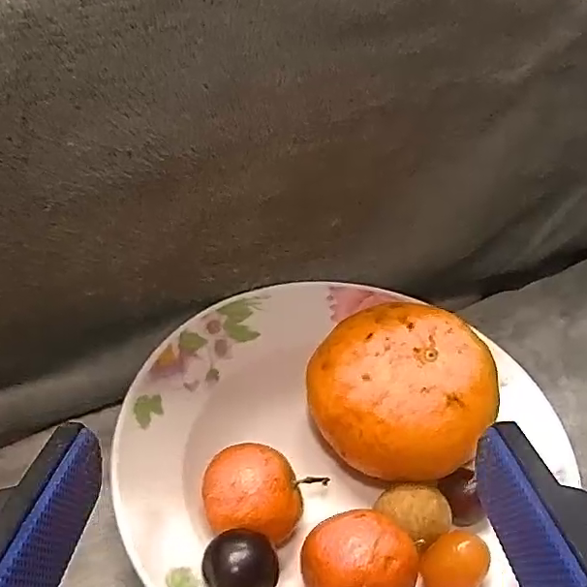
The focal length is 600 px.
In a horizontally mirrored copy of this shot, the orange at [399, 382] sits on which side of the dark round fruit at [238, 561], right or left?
Left.
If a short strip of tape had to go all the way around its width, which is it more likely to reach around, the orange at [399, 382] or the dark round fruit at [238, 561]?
The dark round fruit.
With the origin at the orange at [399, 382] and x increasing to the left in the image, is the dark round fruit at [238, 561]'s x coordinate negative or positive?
Positive.
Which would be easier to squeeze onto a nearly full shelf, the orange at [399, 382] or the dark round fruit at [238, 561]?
The dark round fruit.
